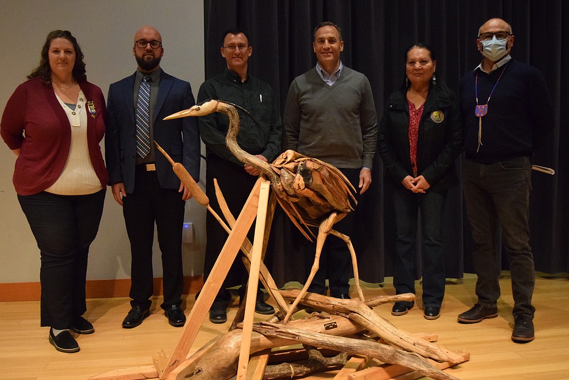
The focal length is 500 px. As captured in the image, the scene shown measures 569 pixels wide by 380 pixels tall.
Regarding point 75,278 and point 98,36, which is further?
point 98,36

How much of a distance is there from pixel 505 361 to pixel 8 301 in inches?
128

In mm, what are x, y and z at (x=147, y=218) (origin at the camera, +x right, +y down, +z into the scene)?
(-841, 175, 3093)

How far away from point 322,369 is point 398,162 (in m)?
1.42

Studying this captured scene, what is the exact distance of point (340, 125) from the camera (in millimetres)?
3128

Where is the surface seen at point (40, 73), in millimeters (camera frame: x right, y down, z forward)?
(-1313, -626, 2723)

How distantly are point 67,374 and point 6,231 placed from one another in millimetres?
1600

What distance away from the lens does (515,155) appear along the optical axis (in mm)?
2837

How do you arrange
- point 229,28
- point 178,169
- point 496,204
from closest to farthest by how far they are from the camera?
point 178,169
point 496,204
point 229,28

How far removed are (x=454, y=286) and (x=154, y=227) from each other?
2.30 meters

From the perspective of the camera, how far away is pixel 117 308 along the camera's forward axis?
3406mm

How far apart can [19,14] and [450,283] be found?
373cm

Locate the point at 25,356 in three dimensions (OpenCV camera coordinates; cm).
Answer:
(-135, 87, 263)

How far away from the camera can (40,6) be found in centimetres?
350

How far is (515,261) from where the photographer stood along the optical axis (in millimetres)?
2852

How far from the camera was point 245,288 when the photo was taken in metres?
3.05

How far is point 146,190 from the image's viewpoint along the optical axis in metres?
3.05

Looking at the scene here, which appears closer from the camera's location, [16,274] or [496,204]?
[496,204]

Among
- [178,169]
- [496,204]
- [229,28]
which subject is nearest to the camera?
[178,169]

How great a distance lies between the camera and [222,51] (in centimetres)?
315

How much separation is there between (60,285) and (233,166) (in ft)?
3.88

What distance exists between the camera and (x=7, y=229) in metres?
3.56

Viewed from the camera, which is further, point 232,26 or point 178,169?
point 232,26
